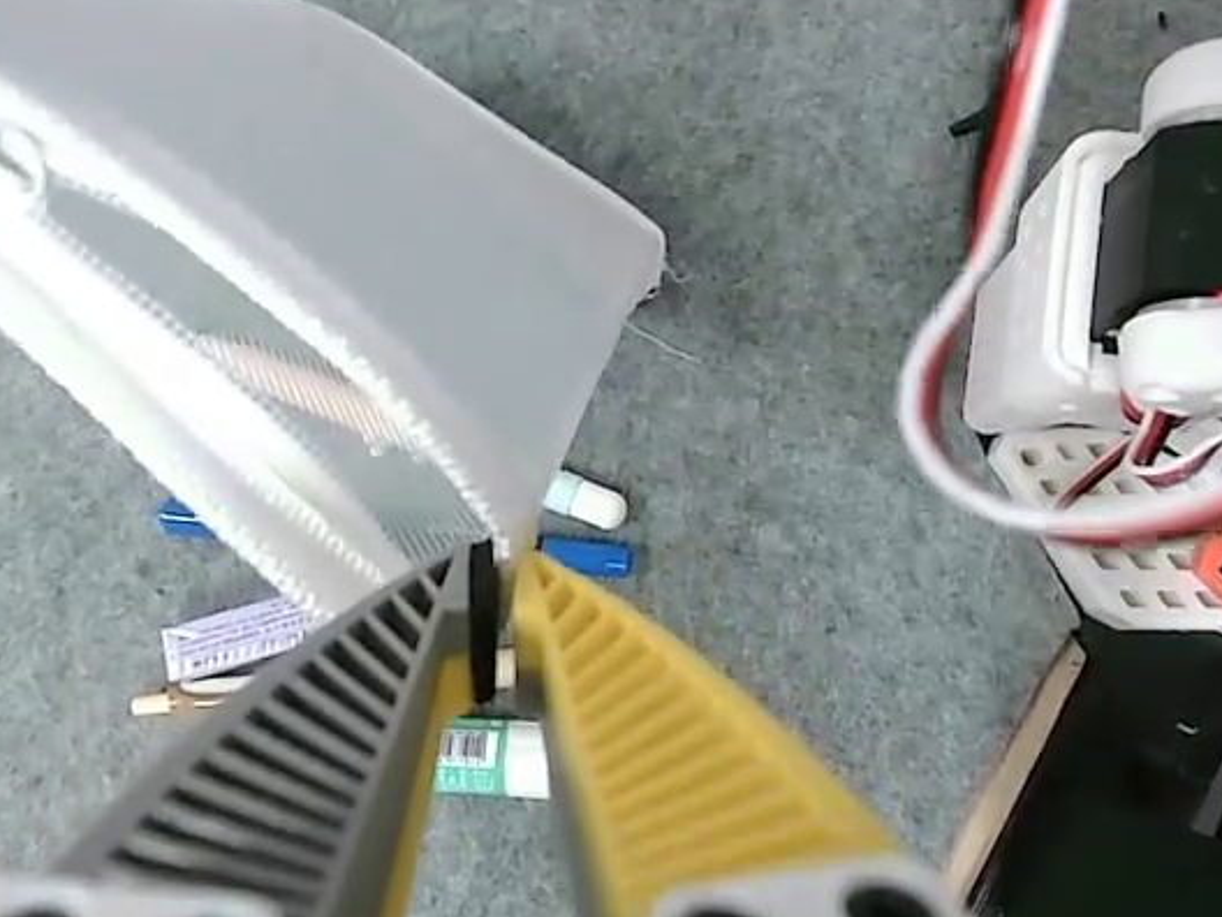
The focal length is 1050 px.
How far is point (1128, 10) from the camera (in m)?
0.306
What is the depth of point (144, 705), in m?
0.303
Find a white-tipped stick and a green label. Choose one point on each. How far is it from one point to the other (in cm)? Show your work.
White-tipped stick: at (584, 496), depth: about 29.6 cm
Green label: at (482, 756), depth: about 28.1 cm
Offset in the image plane: about 7.3 cm
Depth offset = 29.6 - 28.1 = 1.5 cm
Distance = sqrt(offset in the image plane^2 + depth offset^2) = sqrt(7.3^2 + 1.5^2) = 7.5 cm
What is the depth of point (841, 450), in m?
0.295
